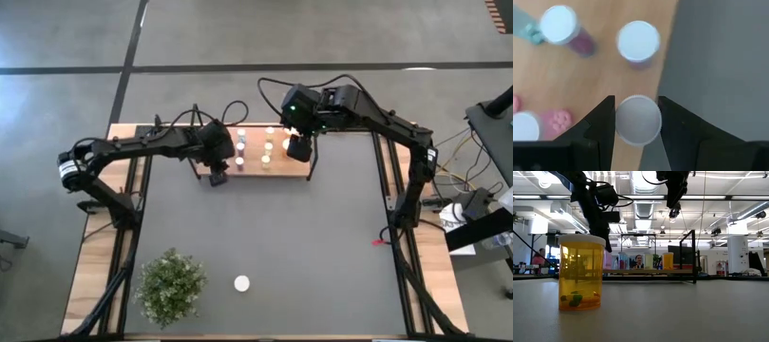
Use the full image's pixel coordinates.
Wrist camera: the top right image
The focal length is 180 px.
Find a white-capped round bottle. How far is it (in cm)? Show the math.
Pixel: (637, 120)
Edge pixels: (637, 145), (640, 95)
Size in pixels = √((640 − 637)² + (145 − 95)²) = 50 px
Physical size ≈ 2.6 cm
Depth = focal length × physical size ÷ size in pixels = 180 × 2.6 ÷ 50 = 9.4 cm
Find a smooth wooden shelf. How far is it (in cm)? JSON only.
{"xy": [602, 82], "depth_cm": 17.6}
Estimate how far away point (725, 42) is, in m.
0.21
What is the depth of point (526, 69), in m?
0.19
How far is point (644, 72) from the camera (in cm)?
17.2
